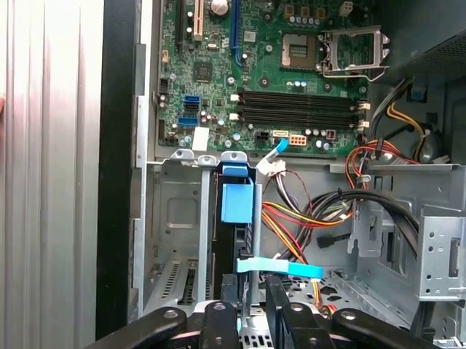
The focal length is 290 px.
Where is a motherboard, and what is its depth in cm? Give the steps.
Location: (245, 63)
Opposite edges: (160, 68), (367, 78)
Apparent size = sqrt((367 - 160)^2 + (78 - 68)^2) = 207 px
Physical size: about 24.1 cm
Depth = focal length * physical size / apparent size = 290 * 24.1 / 207 = 33.8 cm
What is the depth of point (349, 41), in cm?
33.5
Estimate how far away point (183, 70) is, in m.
0.32
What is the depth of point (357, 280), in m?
0.35
